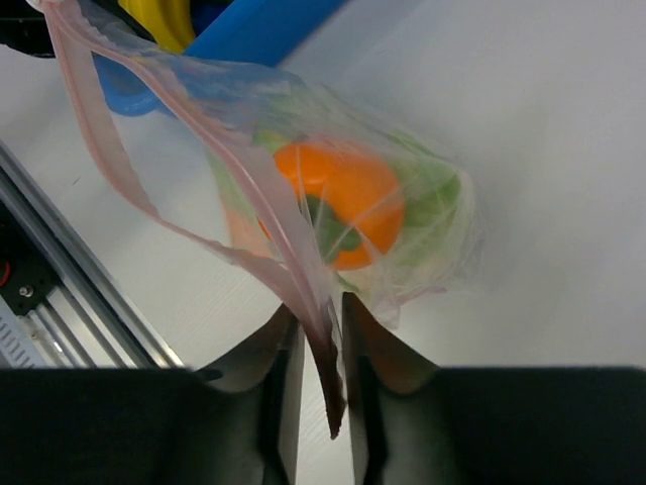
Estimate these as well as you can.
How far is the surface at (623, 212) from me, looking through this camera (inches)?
14.0 in.
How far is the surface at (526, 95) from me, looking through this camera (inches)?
15.2 in.
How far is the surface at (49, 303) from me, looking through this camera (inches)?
18.8 in.
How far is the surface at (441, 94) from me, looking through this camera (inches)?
15.9 in.
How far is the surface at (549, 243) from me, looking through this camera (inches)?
14.4 in.
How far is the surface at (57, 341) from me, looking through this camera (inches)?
18.4 in.
